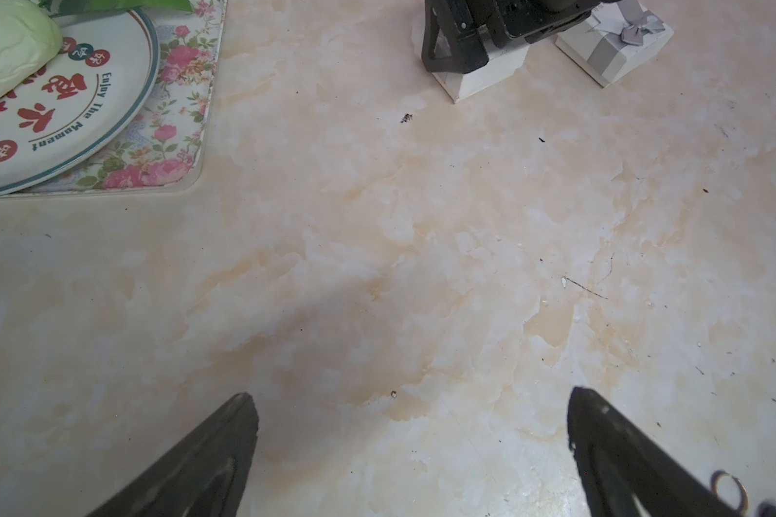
The gap from the gripper tips to the floral tray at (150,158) is around 11 in.
To center the white box at (591,42) on the tool axis, the gripper moves 7 in to the right and 4 in up.
Measured against the claw, the plate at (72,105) lies left.
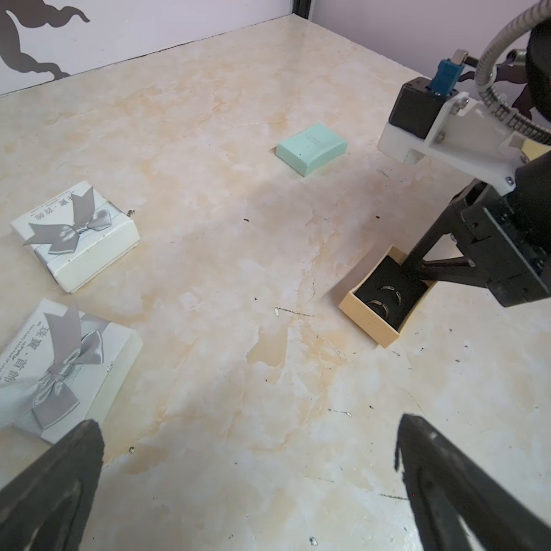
The gap from the gripper tips to the small tan box at (357,311) is around 7 in.
To center the mint green box at (312,148) on the tool axis, the gripper moves 3 in to the right and 1 in up.
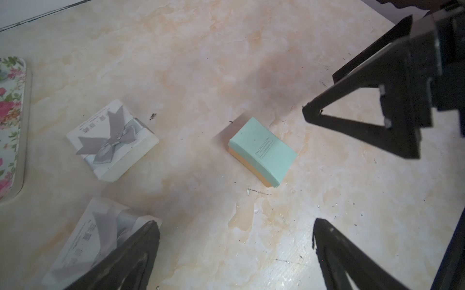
The gap from the gripper tips to the pale green box at (259,149) is around 5 in.
To center the white box at (94,128) on the tool axis, the gripper moves 7 in to the left and 0 in up.
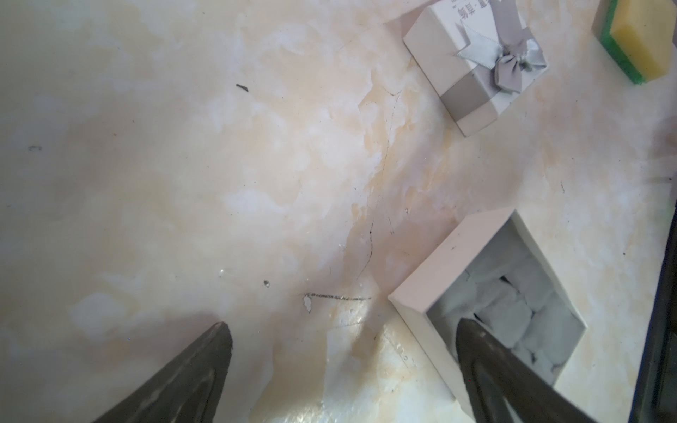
The gap from the gripper tips to the box at (447,24) is around 7 in.
